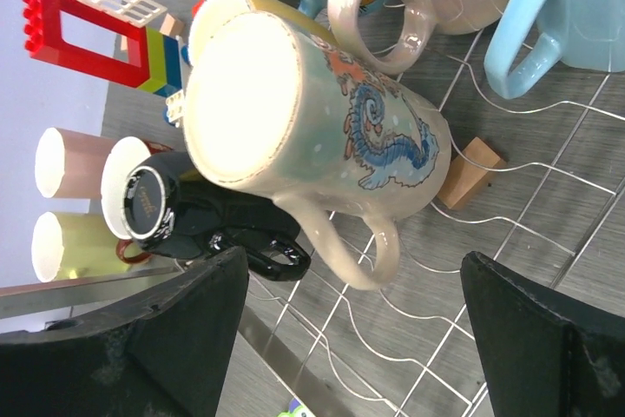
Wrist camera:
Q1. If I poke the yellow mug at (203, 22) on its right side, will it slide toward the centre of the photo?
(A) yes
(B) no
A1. (B)

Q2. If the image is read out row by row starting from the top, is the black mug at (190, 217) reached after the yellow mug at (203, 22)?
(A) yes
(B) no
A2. (A)

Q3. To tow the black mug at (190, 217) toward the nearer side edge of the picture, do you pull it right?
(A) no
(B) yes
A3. (A)

